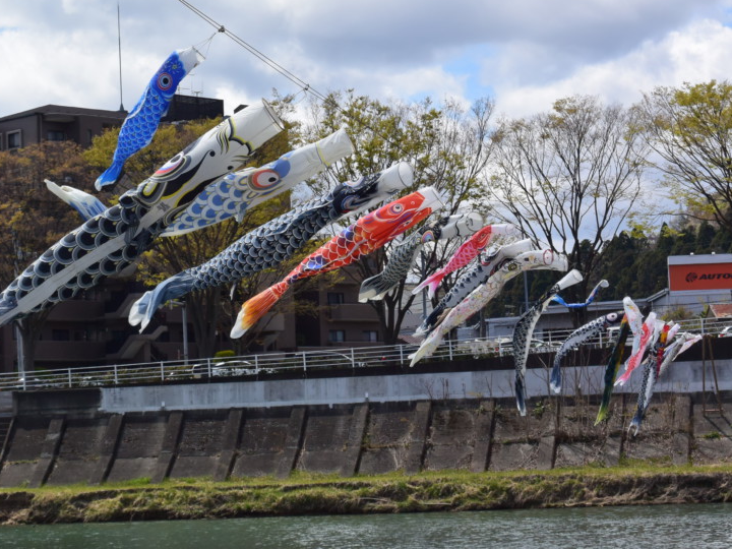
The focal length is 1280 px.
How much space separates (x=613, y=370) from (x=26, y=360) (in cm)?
2545

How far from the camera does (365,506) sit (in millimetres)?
33953

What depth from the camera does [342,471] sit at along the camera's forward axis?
36.7 meters

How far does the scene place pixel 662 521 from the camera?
28.7 m

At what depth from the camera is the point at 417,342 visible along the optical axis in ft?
182

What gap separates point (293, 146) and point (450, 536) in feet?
75.7

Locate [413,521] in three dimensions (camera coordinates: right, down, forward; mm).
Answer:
(1164, 6086, 31705)

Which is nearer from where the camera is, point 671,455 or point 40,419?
point 671,455

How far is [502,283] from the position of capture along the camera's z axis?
35164mm

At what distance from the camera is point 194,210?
31.5 m

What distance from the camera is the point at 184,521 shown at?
34.8 metres

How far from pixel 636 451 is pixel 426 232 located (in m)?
8.16

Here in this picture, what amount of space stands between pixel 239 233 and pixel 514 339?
51.5 ft

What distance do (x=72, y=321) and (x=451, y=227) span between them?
30.5m

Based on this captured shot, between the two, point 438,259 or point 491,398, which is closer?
point 491,398

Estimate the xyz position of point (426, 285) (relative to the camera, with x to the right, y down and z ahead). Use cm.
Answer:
(170, 30, 3610)

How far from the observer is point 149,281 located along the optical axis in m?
49.3

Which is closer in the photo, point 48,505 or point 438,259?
point 48,505

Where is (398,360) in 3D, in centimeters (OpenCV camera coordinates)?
(100, 270, 4023)

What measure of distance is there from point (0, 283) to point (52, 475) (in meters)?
13.3

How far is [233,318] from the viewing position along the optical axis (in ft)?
161

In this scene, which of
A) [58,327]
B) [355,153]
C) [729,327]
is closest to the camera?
[729,327]

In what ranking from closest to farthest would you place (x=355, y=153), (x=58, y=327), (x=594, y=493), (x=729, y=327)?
(x=594, y=493)
(x=729, y=327)
(x=355, y=153)
(x=58, y=327)
